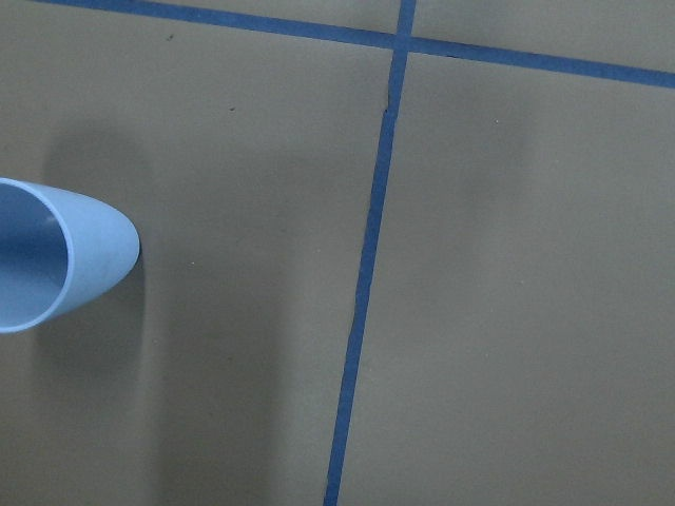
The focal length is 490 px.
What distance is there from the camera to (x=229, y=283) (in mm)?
346

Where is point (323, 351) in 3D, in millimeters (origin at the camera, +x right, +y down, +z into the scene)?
(-11, 72, 348)

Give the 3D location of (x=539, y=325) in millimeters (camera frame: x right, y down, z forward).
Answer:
(140, 52, 342)

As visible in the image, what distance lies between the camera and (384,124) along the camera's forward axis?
33.5 centimetres

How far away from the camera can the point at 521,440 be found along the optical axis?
1.140 ft

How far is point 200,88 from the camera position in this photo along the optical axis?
33.7cm

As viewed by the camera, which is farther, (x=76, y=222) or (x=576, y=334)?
(x=576, y=334)

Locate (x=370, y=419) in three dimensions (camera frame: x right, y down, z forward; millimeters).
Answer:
(23, 120, 350)

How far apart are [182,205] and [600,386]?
32.1cm

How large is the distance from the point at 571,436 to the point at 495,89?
0.820 feet

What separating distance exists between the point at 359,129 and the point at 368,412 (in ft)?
0.658

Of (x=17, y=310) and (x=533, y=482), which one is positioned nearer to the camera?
(x=17, y=310)

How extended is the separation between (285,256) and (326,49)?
0.477 feet

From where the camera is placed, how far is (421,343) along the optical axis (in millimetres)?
345

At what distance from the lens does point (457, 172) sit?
0.336 meters

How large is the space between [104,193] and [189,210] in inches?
2.41

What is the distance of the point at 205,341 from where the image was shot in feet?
1.147

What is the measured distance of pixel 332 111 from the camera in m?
0.336

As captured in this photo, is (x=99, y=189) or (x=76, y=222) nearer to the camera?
(x=76, y=222)

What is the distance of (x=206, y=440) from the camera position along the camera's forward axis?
1.164ft

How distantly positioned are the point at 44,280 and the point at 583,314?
362 mm
